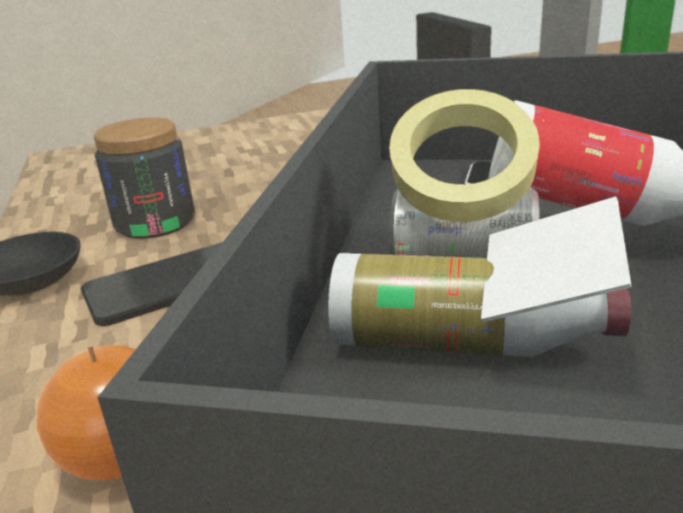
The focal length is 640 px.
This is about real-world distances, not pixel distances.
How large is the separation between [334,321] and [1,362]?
0.251 meters

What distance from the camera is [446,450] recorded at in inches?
8.39

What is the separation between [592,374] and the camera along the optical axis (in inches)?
16.02

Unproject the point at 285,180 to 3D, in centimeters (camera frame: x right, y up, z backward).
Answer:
(-3.7, 4.9, -42.1)

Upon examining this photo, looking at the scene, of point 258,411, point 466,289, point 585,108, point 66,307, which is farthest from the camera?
point 585,108

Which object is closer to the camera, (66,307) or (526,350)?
(526,350)

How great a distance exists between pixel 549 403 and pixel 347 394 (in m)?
0.122

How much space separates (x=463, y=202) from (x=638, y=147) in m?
0.159

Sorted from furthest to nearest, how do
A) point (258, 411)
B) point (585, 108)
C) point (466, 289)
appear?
point (585, 108), point (466, 289), point (258, 411)

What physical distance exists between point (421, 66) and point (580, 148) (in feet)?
0.963

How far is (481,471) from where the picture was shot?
0.214 metres

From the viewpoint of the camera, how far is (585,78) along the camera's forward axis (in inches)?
27.68

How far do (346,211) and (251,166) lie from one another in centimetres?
25.5

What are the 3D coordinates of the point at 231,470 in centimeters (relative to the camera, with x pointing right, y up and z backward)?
(-4.1, -8.0, -23.9)

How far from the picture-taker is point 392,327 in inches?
16.24

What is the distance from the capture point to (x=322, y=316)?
0.489m

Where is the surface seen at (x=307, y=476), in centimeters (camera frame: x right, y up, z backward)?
(-1.2, -7.9, -23.3)

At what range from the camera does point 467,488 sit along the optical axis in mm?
219

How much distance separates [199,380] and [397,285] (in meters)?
0.157

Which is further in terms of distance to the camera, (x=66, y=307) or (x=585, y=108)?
(x=585, y=108)

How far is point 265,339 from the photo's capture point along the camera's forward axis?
0.387 m

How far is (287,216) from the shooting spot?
42.1cm
